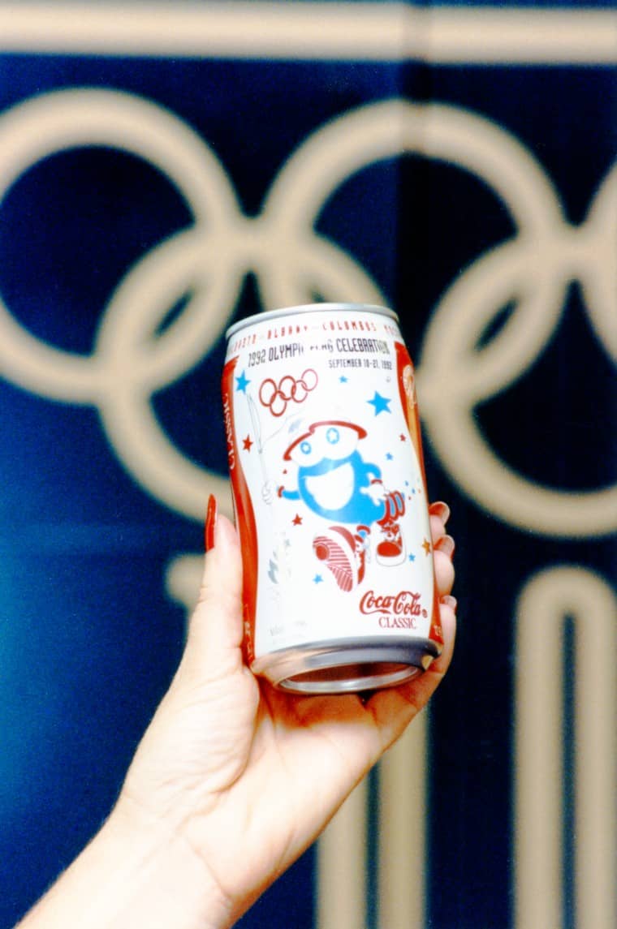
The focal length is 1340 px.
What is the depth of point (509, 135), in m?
0.63
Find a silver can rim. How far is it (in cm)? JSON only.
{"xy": [310, 308], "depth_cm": 44.0}
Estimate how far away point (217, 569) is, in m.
0.47
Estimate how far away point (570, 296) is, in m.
0.63
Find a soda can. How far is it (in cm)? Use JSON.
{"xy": [331, 498], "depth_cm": 43.1}
